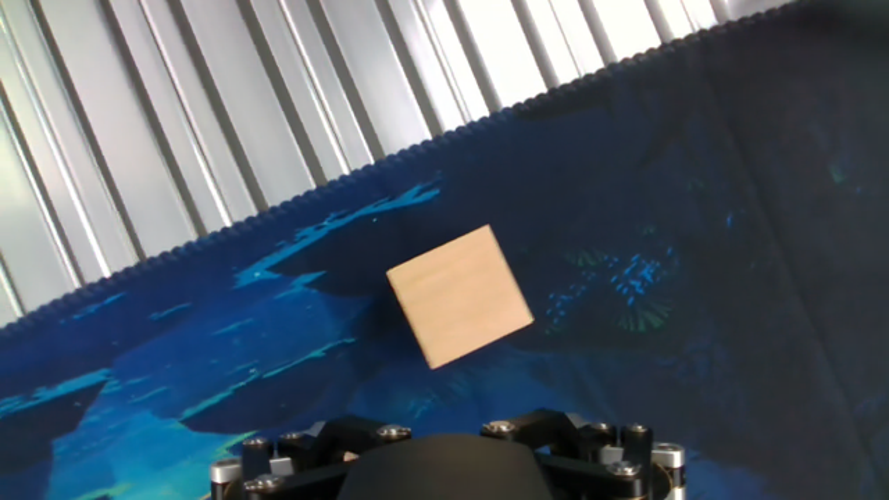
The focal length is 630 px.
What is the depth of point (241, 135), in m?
0.40
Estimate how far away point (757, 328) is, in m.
0.41
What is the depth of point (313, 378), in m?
0.40
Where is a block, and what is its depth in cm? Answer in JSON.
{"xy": [454, 286], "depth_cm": 34.3}
